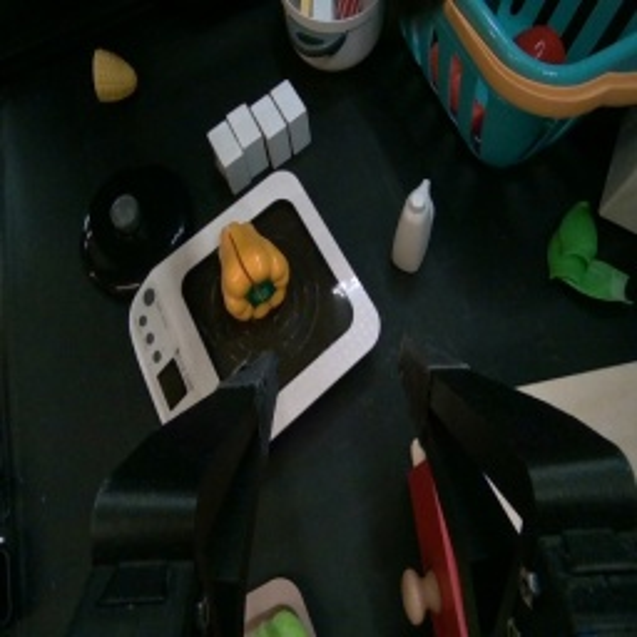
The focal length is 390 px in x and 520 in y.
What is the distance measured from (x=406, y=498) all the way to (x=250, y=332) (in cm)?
16.0

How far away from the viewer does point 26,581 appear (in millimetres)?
311

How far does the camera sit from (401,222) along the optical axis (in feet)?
1.046

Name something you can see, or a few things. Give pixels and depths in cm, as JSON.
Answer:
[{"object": "small white bottle", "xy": [416, 225], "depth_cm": 31.1}, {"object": "white flat scale", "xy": [312, 322], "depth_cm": 31.9}, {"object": "yellow toy pepper", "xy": [247, 269], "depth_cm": 28.7}]

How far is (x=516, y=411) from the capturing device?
9.0cm

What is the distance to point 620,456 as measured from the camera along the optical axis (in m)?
0.074

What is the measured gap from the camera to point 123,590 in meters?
0.068

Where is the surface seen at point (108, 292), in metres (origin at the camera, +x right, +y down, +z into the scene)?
(-0.198, -0.024, 0.366)

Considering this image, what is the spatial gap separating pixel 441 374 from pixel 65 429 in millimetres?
350

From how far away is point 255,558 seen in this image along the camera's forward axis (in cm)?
30.4

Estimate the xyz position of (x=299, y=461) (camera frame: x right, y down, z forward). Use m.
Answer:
(-0.016, 0.083, 0.320)

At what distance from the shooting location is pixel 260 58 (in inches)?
17.31

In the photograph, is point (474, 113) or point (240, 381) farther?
point (474, 113)

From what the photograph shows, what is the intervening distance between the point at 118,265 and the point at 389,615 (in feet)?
1.060

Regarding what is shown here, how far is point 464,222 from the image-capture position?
0.368 m

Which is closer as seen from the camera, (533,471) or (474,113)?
(533,471)

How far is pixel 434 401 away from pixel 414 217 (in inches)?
8.35

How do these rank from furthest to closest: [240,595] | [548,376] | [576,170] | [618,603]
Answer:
[576,170], [548,376], [240,595], [618,603]
